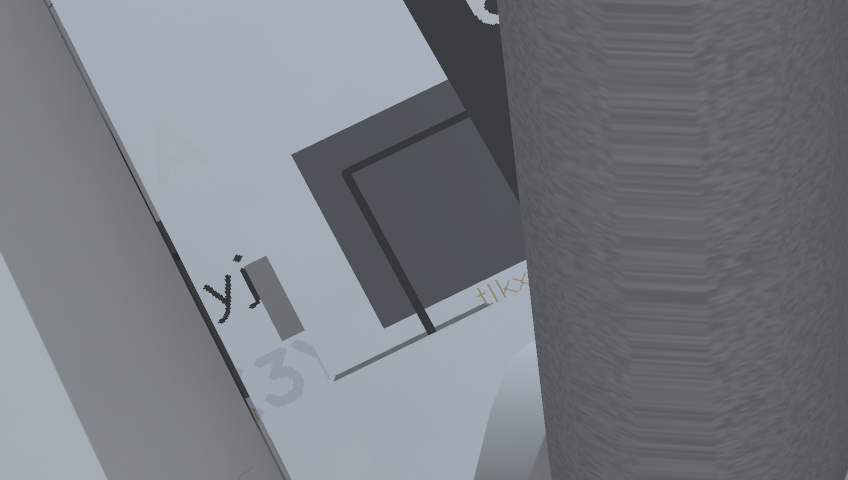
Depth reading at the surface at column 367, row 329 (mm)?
718
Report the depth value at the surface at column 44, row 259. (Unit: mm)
759
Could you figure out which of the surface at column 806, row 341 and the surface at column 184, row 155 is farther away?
surface at column 184, row 155
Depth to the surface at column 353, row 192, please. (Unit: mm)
735
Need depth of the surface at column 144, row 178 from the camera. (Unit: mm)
744
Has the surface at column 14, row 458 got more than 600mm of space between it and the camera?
yes
